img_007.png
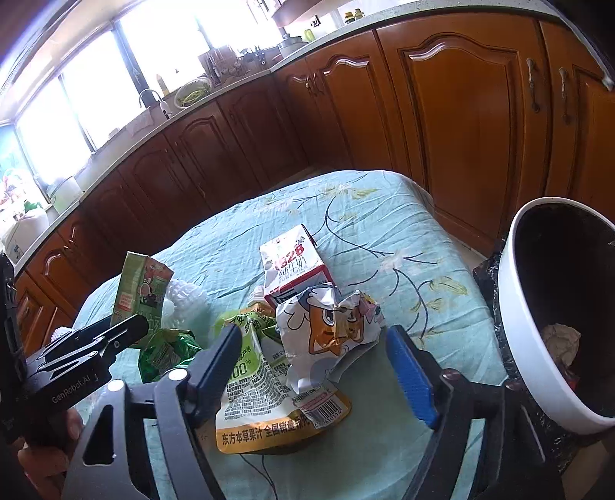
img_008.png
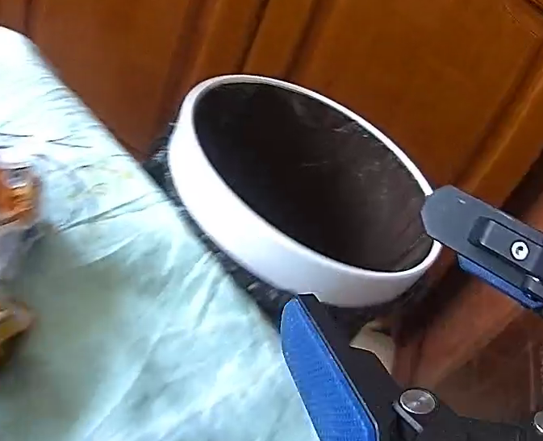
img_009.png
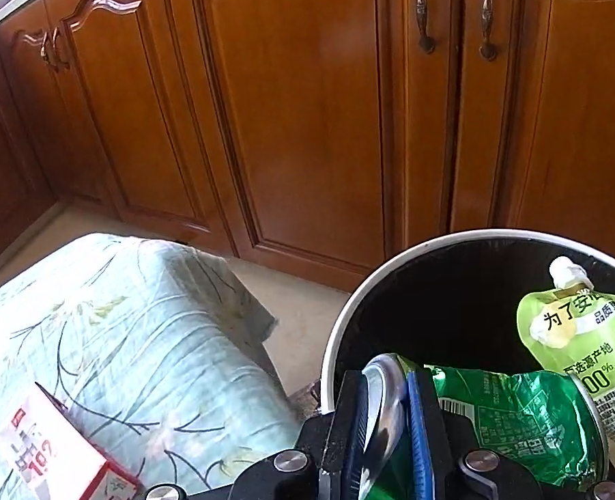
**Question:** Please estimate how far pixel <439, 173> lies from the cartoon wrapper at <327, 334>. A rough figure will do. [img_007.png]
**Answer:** around 68 centimeters

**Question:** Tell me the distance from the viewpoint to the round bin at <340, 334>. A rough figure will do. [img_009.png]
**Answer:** around 19 centimeters

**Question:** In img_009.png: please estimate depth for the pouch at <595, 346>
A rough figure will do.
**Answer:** around 14 centimeters

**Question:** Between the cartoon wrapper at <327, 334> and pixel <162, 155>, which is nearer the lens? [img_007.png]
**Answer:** the cartoon wrapper at <327, 334>

